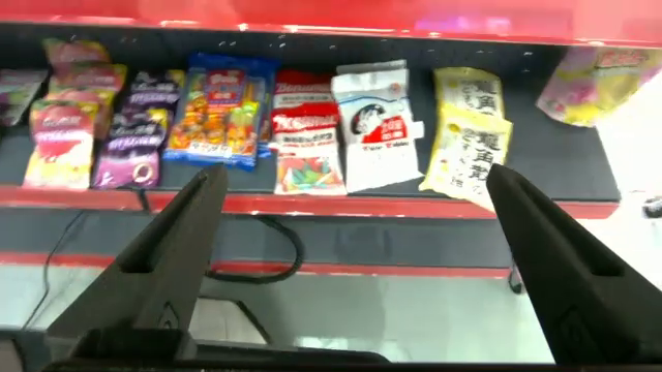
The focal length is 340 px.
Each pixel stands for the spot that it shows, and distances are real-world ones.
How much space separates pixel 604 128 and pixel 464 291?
551 mm

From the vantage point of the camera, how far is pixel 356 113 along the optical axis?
62.0cm

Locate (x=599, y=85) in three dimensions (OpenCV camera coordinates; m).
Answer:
(0.485, -0.188, 0.620)

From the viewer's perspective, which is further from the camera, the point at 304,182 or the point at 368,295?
the point at 368,295

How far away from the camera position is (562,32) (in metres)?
0.247

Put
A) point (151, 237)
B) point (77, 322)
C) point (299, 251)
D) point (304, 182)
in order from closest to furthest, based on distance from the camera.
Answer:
1. point (77, 322)
2. point (151, 237)
3. point (304, 182)
4. point (299, 251)

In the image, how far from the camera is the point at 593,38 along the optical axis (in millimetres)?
251

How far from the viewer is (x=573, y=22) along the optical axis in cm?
24.2

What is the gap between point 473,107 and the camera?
2.189 feet

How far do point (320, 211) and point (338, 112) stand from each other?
18.5 cm

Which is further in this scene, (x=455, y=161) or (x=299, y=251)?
(x=299, y=251)

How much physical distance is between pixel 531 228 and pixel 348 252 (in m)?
0.885

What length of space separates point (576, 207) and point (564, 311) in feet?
2.303

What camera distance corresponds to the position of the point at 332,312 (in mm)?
961

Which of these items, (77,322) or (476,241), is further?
(476,241)

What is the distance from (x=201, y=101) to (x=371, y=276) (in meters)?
0.662

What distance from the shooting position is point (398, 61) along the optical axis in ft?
2.267

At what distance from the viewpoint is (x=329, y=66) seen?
706 mm

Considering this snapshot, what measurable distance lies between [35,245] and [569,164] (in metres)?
1.317

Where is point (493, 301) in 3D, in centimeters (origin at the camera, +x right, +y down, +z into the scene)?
(47.1, 32.9, 99.6)

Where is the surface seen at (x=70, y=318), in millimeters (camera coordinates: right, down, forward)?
(-51, 25, 66)

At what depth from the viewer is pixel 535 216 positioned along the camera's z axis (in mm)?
97

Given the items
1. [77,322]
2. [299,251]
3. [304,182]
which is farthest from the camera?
[299,251]
